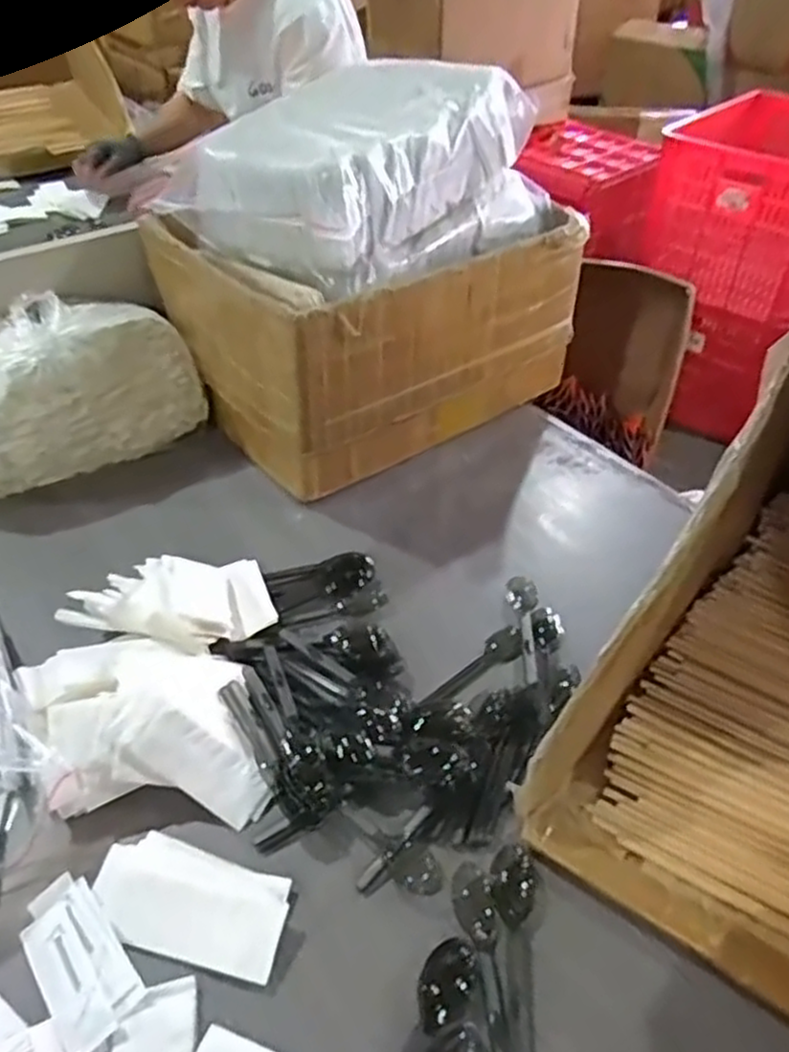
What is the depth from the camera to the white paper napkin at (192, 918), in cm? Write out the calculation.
Edges: (96, 876), (282, 934)
Actual size parallel to the image plane: about 12.5 cm
Apparent size = sqrt((282 - 96)^2 + (934 - 876)^2) = 195 px
Focal length: about 750 px
Distance = focal length * actual size / apparent size = 750 * 12.5 / 195 = 48.1 cm
